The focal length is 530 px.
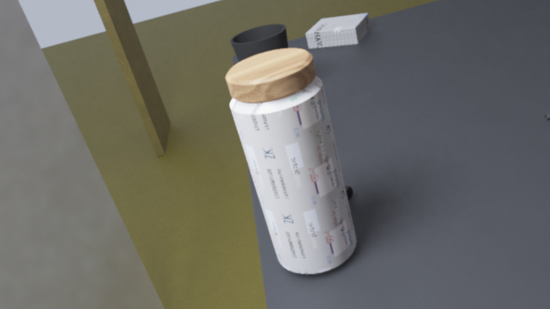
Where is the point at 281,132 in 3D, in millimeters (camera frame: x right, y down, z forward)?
(4, -13, 320)

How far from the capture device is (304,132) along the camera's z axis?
323 millimetres

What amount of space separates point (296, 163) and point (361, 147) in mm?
210

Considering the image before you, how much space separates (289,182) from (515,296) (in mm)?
154

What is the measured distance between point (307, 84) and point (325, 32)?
1.758 feet

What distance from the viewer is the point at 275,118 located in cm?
31.5

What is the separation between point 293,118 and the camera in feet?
1.039

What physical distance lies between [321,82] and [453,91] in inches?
12.05

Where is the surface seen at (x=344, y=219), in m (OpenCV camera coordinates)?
(0.049, 0.045, 0.366)

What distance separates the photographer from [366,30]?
2.802 feet

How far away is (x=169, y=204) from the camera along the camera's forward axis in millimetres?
1801

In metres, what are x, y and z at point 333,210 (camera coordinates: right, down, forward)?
(0.039, 0.038, 0.354)

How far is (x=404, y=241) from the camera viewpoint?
15.15 inches

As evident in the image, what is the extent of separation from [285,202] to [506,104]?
305 millimetres

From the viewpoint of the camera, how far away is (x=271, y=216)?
360mm

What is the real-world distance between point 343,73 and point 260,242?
1.186 feet

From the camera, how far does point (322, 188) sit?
343 millimetres

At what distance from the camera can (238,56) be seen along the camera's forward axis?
652mm
